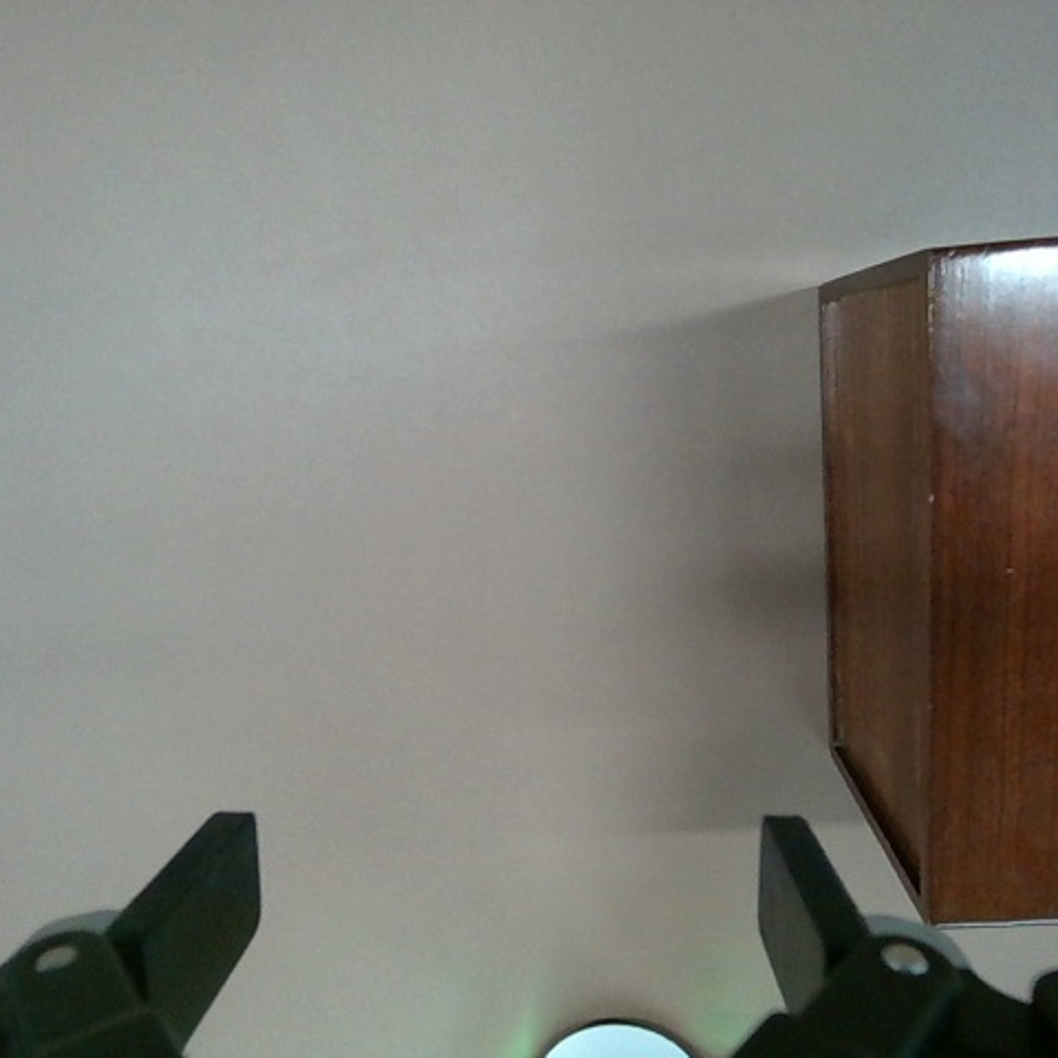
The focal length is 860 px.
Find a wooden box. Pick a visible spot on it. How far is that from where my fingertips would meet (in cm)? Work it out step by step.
Where the fingertips would meet: pixel (508, 861), depth ≈ 16.4 cm
Wooden box: pixel (1043, 406), depth ≈ 38.9 cm
Ahead = object depth - fingertip depth = 38.9 - 16.4 = 22.5 cm
Right of the fingertips ≈ 23.1 cm
Down from the fingertips ≈ -12.3 cm
Distance = √(ahead² + right² + down²) = √(22.5² + 23.1² + (-12.3)²) = 34.5 cm
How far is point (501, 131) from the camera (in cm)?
57.9
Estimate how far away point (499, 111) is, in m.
0.576
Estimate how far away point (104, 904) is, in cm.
72.0
